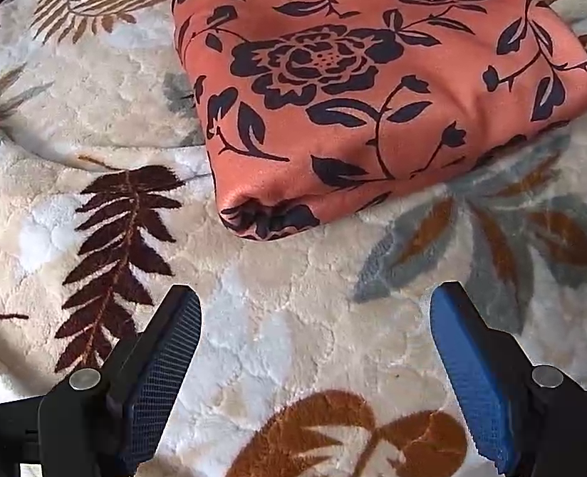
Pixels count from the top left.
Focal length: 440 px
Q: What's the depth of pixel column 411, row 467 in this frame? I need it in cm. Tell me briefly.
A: Around 19.9 cm.
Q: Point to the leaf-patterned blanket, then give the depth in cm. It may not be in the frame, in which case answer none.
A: column 23, row 202, 26.5 cm
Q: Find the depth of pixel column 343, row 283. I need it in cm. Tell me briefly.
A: 23.5 cm or so.
